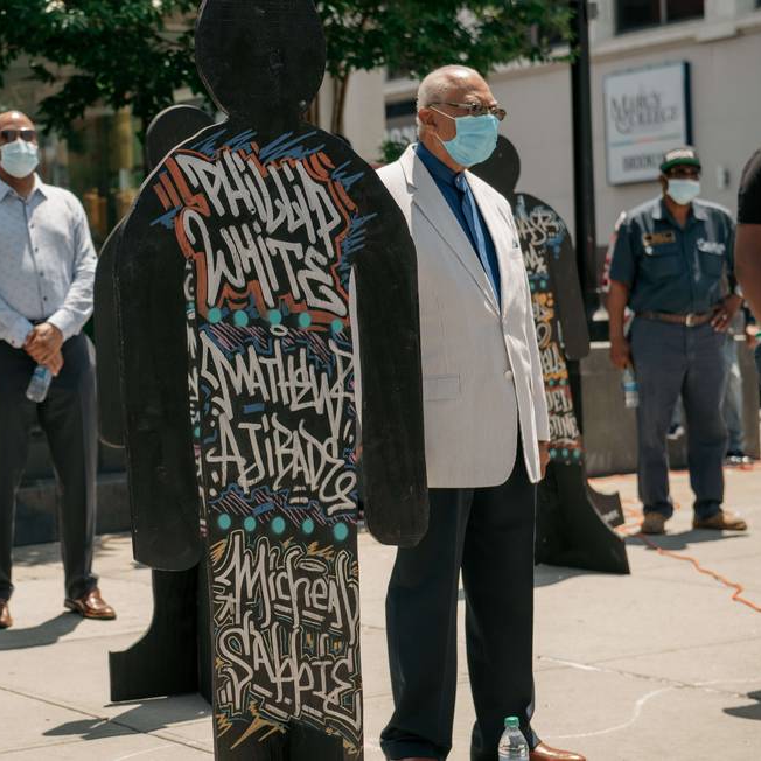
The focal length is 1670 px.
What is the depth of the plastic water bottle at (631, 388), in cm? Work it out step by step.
Endpoints: (627, 368), (632, 408)
True size ~ 23.3 cm
Size in the image = sqrt((632 - 627)**2 + (408 - 368)**2) = 40 px
Depth = focal length * true size / size in the image = 1670 * 23.3 / 40 = 972.8 cm
